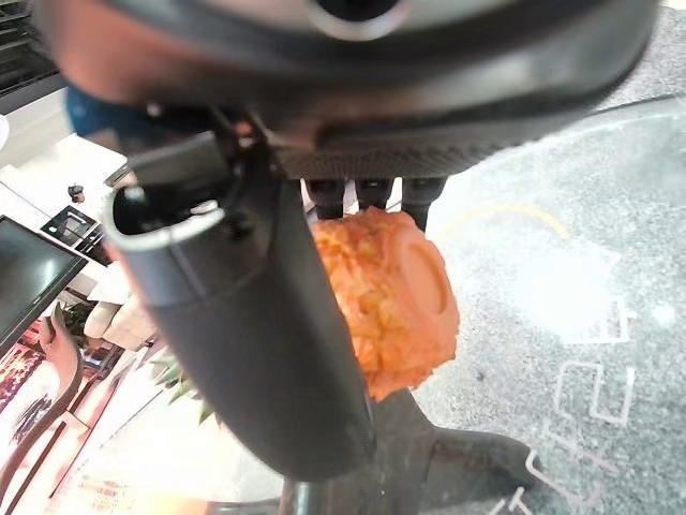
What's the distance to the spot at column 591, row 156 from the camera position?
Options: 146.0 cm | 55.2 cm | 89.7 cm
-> 55.2 cm
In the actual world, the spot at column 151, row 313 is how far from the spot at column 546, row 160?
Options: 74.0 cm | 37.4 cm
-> 74.0 cm
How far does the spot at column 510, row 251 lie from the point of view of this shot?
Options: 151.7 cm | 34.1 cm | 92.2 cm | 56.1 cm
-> 56.1 cm
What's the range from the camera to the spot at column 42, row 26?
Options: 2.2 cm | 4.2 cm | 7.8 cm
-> 4.2 cm
